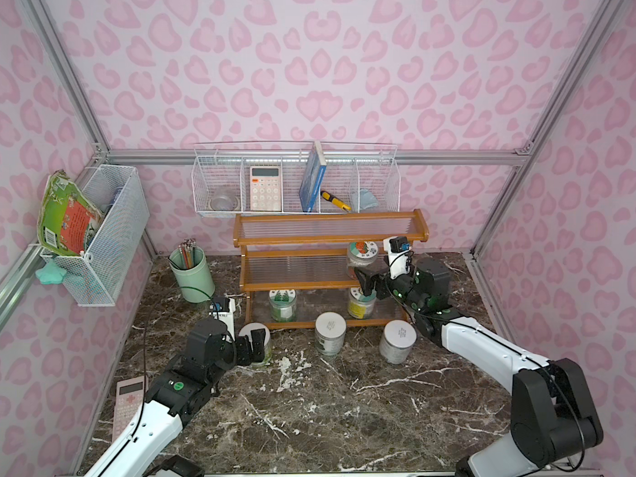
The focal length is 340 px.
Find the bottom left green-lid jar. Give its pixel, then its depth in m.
(282, 302), 0.972 m
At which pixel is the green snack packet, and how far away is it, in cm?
(68, 217), 75.2 cm
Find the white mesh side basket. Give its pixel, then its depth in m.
(94, 277), 0.740 m
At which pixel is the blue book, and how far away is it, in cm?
(311, 182), 90.5 cm
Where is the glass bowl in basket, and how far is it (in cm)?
(219, 202), 98.0 cm
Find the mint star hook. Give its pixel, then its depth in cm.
(51, 274), 63.7 cm
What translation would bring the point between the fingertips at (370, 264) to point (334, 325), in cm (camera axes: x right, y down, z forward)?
-8.7, 16.3, 5.0
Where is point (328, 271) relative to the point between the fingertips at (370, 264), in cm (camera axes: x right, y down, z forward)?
-8.2, 1.2, 25.6
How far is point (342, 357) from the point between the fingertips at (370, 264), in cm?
28.5
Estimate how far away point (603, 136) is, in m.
0.770
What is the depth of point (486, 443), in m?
0.823
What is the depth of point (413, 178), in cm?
105.3
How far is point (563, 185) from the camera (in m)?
0.879
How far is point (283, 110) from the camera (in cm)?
90.2
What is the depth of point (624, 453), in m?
0.727
